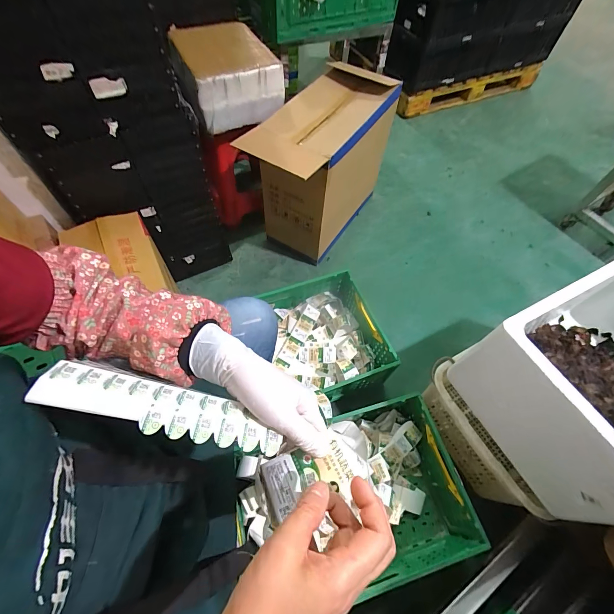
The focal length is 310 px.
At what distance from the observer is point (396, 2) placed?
138.2 centimetres

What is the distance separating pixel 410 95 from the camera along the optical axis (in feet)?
6.042

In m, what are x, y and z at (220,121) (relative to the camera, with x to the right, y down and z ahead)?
(-0.310, -0.664, 1.120)

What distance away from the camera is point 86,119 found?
2.586ft

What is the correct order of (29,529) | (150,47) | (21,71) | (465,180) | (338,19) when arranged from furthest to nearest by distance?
1. (465,180)
2. (338,19)
3. (150,47)
4. (21,71)
5. (29,529)

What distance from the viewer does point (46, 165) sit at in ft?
2.654

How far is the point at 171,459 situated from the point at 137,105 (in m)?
0.847

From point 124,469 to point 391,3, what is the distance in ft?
6.275

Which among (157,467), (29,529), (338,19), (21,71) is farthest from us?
(338,19)

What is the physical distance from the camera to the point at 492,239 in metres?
1.485

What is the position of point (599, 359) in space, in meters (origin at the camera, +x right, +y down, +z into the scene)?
(0.821, 0.146, 0.878)

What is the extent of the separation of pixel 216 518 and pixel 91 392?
0.370m

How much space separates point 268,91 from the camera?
1.097 metres

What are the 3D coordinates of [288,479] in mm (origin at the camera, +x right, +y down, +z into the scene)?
(-18, 160, 291)

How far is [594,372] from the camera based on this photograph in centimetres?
84.8

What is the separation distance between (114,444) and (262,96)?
1170 mm

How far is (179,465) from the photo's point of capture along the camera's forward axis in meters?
0.448

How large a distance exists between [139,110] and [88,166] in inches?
8.20

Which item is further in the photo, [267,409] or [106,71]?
[106,71]

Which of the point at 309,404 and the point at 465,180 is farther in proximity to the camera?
the point at 465,180

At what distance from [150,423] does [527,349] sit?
669 millimetres

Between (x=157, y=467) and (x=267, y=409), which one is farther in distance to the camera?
(x=157, y=467)

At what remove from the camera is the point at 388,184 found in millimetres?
1649
